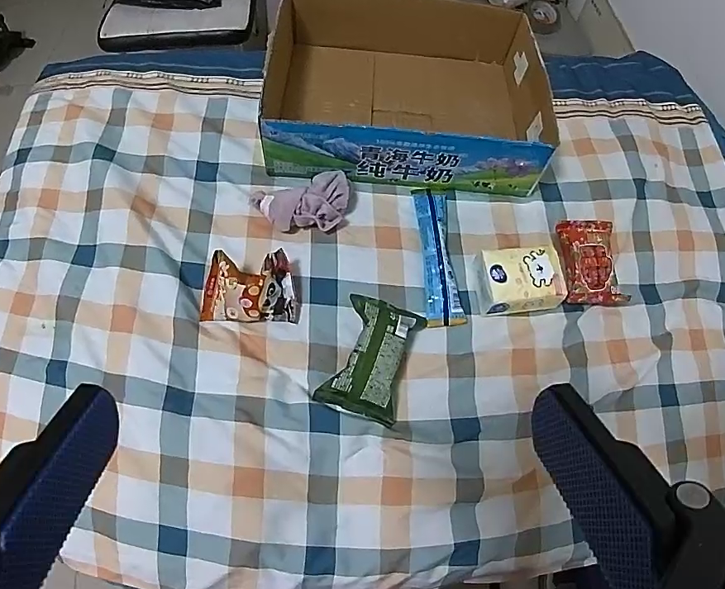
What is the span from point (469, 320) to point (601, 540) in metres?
0.465

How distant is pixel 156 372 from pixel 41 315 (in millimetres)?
159

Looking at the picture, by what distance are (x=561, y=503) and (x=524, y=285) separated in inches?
9.53

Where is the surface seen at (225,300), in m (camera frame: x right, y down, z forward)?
(-0.136, 0.007, 0.493)

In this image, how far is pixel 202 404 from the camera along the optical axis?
474mm

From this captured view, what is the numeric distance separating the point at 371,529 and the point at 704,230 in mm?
594

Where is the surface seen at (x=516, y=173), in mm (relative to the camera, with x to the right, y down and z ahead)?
(183, -138, 566)

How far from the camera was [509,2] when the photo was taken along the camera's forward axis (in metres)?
1.162

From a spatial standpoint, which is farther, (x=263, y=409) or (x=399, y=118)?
(x=399, y=118)

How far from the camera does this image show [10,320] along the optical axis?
0.478 m

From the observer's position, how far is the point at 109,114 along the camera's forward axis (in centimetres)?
60.3

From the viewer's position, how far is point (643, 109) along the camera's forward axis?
2.184ft

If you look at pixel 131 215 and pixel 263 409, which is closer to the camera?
pixel 263 409

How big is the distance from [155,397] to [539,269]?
421mm

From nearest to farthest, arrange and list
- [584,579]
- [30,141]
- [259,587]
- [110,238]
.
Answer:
[259,587] → [110,238] → [30,141] → [584,579]

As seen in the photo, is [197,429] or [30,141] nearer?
[197,429]

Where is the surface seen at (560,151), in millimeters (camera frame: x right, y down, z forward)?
(274, -189, 639)

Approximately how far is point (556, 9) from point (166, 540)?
1450 mm

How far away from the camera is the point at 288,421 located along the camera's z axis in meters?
0.480

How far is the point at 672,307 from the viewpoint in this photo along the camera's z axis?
586 millimetres

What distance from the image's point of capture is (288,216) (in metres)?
0.543

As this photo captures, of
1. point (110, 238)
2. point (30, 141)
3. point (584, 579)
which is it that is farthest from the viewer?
point (584, 579)

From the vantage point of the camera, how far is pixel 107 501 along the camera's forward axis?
422 millimetres
